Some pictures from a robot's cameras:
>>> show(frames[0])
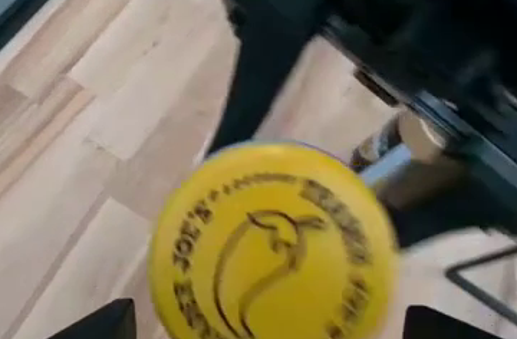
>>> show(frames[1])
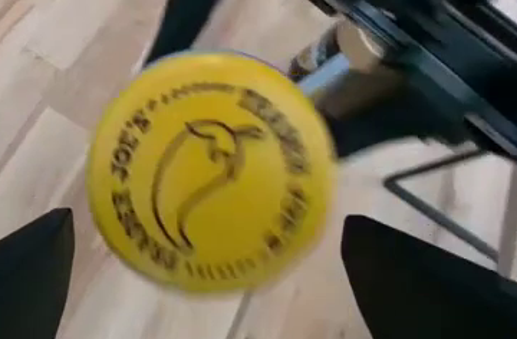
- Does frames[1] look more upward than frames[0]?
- no
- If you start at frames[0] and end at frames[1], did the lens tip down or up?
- down
